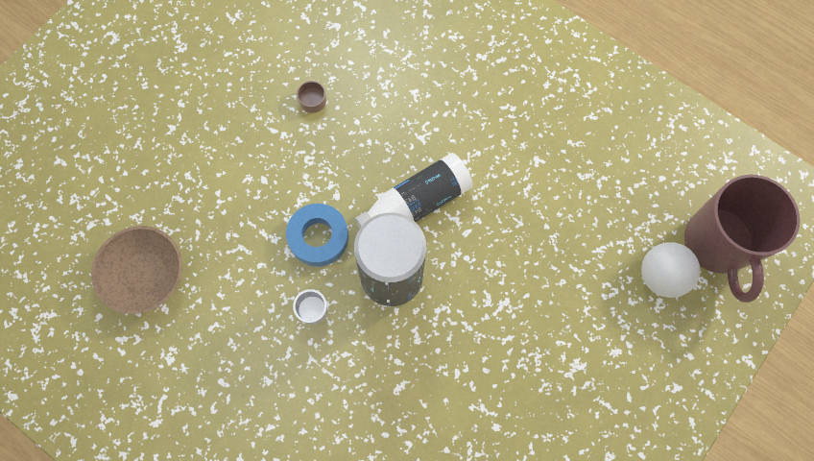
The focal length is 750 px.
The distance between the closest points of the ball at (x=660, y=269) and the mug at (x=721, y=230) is 1.0 cm.
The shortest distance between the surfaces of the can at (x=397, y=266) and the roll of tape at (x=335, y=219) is 2.5 cm.
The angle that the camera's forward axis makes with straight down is 17 deg.
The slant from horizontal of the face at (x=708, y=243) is 87 deg.
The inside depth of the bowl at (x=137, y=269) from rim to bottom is 2.1 cm.
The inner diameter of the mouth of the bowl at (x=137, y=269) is 8.6 cm.
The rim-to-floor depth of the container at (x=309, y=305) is 2.0 cm.
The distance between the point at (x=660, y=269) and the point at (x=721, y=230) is 6.8 cm.
